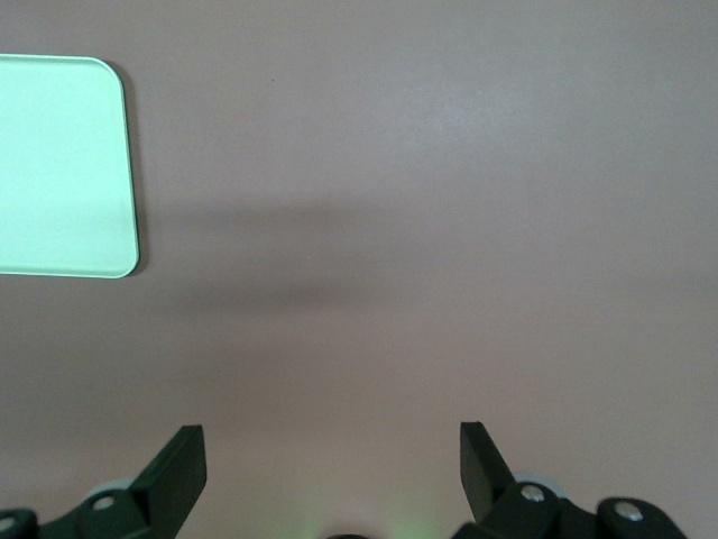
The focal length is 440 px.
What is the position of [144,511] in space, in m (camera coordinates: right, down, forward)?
(-0.056, 0.062, 0.111)

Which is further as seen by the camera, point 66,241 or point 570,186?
point 66,241

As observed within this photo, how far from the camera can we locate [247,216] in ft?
1.806

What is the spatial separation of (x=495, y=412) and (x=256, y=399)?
34.0cm

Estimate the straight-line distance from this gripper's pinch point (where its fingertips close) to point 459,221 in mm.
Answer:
417

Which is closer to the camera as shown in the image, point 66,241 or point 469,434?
point 469,434

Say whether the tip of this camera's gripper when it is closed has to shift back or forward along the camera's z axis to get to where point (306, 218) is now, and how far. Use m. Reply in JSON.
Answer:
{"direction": "forward", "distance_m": 0.384}

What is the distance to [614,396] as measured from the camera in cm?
59.5

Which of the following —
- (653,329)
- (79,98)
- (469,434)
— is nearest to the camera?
(469,434)

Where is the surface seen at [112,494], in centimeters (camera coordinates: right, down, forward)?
(-6.2, 5.5, 10.6)

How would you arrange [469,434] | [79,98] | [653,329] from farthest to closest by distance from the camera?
[653,329], [79,98], [469,434]

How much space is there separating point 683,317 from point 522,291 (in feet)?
0.704

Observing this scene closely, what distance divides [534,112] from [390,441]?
478 mm

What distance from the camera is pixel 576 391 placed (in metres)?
0.595

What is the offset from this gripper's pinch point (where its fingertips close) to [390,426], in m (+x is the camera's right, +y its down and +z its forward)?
(0.053, 0.163, 0.460)

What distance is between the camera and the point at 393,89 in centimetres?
50.2

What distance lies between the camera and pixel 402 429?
624 millimetres

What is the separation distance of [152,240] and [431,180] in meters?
0.368

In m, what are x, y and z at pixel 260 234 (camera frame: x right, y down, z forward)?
(-0.129, -0.047, 0.556)

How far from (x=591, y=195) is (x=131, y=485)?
0.553 meters

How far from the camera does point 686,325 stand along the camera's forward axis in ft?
1.846

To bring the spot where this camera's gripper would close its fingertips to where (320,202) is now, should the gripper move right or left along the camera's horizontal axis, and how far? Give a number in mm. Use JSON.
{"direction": "left", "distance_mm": 41}

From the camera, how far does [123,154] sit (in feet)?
1.758

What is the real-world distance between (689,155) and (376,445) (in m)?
0.549

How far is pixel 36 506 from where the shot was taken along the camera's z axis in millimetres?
694

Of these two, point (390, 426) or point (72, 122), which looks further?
point (390, 426)

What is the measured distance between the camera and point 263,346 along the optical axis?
0.599 metres
